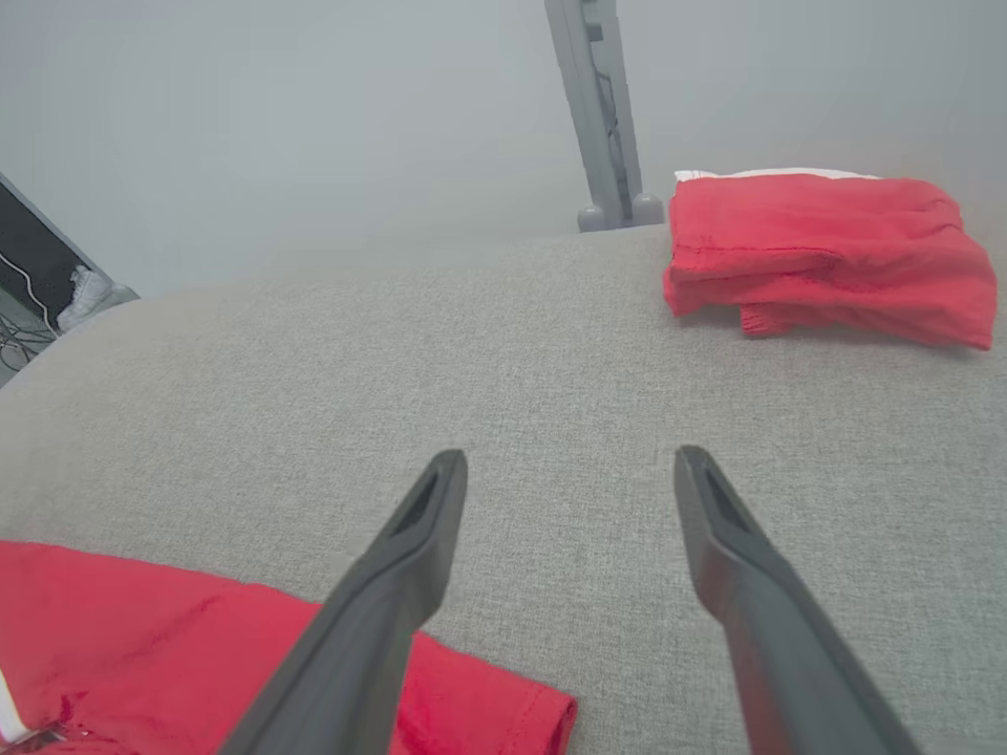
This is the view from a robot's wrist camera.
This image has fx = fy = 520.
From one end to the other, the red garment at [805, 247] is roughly 14.6 centimetres.
